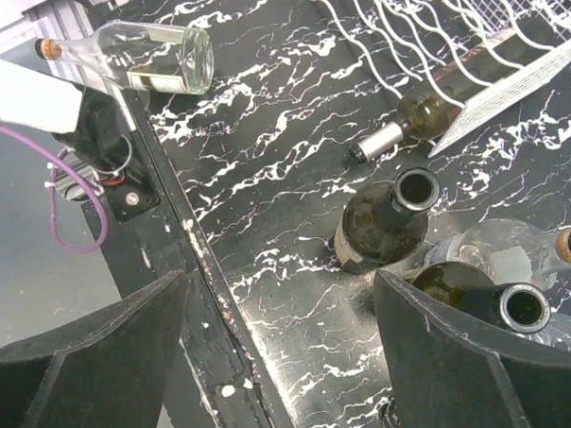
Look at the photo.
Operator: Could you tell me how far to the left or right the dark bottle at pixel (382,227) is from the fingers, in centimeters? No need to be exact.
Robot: Close to 8 centimeters right.
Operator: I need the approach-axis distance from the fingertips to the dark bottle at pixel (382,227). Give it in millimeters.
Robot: 109 millimeters along the approach axis.
